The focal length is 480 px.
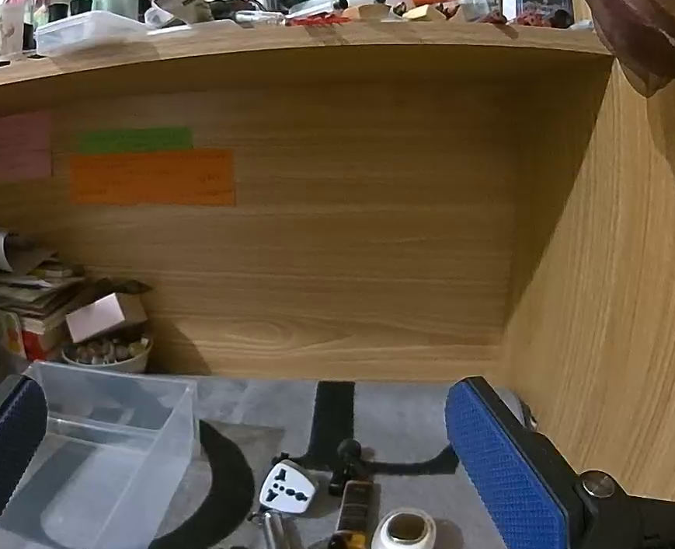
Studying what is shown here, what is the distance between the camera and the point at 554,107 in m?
0.387

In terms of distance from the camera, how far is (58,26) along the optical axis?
25.3 cm

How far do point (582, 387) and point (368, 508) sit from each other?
19.0 cm

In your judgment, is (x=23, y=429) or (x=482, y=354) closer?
(x=23, y=429)

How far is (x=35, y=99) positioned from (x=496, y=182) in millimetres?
506

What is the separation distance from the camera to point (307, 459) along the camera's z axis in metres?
0.409

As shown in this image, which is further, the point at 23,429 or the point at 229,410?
the point at 229,410

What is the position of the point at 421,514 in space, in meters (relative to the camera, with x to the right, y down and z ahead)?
(0.065, 0.167, 0.305)

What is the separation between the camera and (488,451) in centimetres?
9.5

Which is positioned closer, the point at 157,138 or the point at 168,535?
the point at 168,535

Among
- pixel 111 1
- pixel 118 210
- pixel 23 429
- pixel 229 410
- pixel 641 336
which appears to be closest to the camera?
pixel 23 429

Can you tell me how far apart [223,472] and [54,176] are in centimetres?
41.2

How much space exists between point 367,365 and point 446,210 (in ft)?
0.663

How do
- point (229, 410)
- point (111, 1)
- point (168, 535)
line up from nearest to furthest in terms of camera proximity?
point (168, 535)
point (111, 1)
point (229, 410)

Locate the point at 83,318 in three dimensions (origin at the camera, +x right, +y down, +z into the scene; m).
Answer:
(-0.280, 0.052, 0.480)

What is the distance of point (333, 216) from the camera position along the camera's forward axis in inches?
20.73

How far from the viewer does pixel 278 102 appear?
492mm

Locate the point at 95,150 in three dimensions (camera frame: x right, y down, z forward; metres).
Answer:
(-0.285, -0.148, 0.506)

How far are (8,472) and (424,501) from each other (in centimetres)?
34.7

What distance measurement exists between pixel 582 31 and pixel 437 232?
29.0 cm

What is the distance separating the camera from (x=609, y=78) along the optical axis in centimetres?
28.6

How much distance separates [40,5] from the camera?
15.58 inches

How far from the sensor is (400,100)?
490 mm
